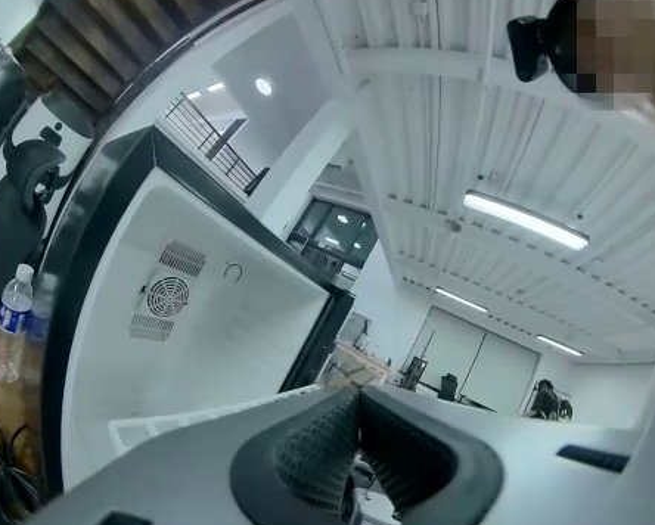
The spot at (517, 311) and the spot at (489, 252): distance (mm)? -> 1815 mm
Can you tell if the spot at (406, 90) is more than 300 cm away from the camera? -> no
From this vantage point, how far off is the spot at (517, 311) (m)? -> 3.313 m
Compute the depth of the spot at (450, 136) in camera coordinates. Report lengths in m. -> 1.667 m
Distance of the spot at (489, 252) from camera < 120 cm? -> no
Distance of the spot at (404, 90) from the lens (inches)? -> 60.4 in
